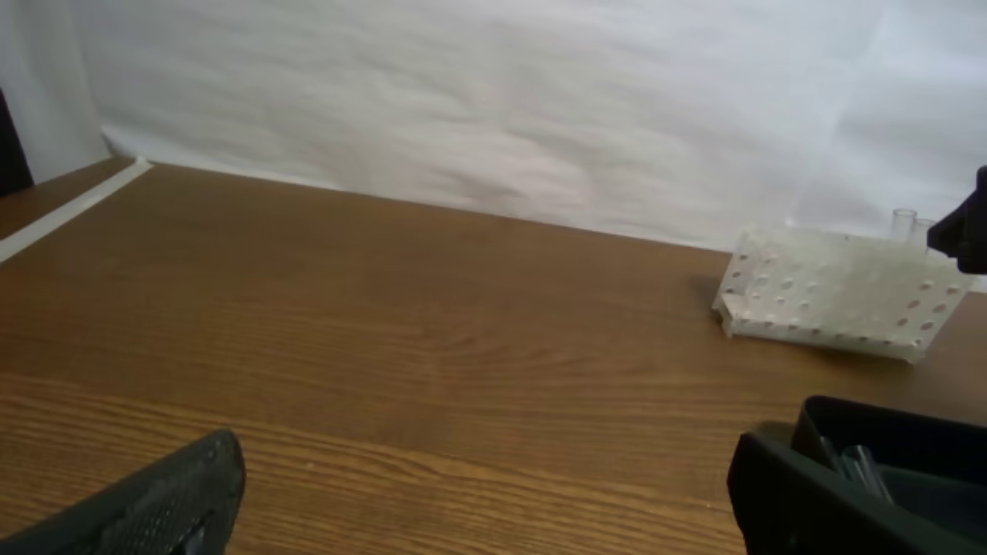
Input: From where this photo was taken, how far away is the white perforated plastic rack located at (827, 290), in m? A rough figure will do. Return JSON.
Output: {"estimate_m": 0.43}
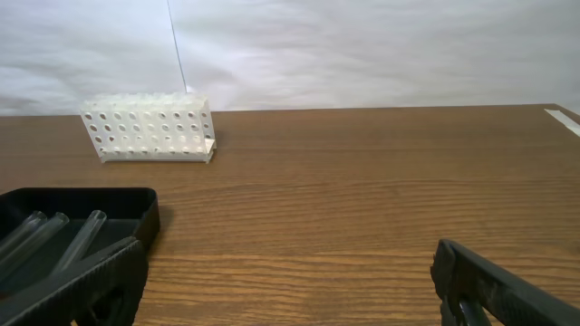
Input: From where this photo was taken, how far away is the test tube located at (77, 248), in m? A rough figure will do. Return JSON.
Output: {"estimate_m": 0.31}
